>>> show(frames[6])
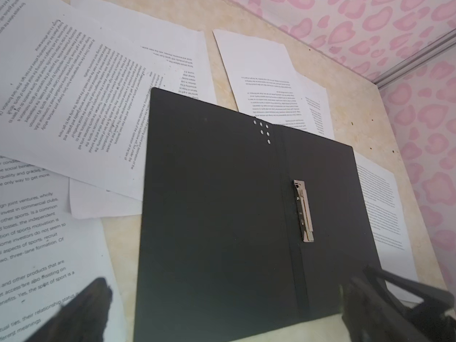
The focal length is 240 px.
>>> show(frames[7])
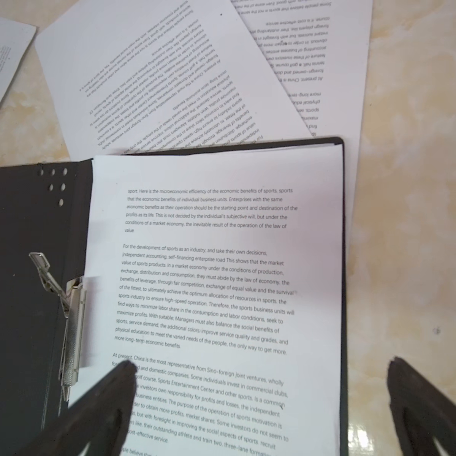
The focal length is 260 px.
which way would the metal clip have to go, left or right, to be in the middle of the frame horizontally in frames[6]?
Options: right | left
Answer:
left
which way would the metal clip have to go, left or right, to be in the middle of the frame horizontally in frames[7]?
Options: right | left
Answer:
right
